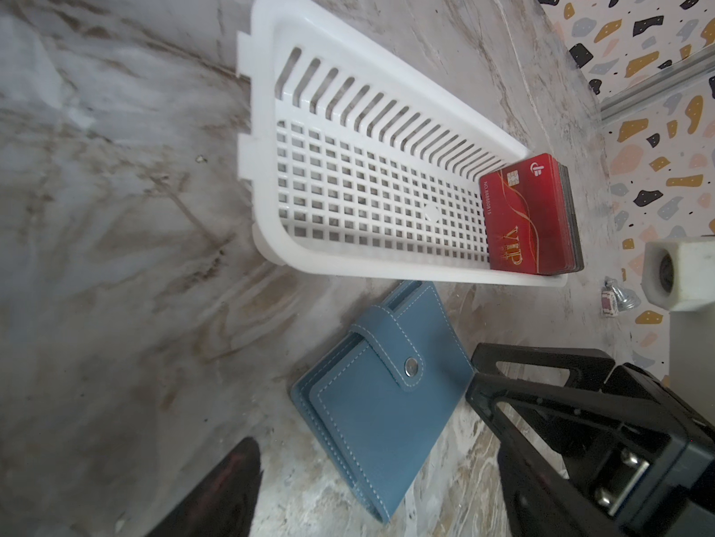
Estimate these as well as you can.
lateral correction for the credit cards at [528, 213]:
Right 0.122 m.
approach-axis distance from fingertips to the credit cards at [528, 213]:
0.175 m.
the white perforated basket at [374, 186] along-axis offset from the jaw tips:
0.127 m.
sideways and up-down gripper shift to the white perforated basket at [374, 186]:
Left 0.001 m, then up 0.054 m.
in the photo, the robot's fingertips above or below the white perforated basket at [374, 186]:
Below.
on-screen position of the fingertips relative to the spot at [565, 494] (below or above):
Above.
